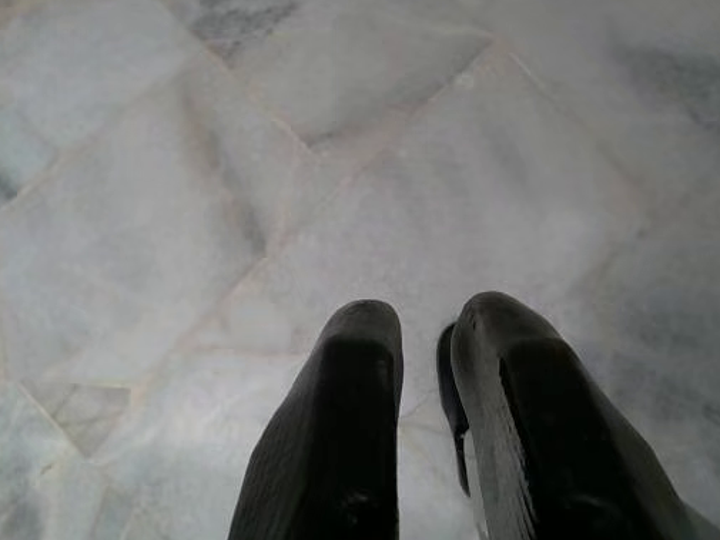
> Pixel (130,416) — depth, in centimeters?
72
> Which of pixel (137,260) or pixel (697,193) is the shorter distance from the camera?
pixel (697,193)
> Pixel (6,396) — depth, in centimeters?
75
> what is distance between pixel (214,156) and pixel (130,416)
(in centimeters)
34
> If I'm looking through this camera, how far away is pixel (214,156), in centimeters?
73
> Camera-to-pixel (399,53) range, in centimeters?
70
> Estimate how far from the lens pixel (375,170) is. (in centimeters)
69
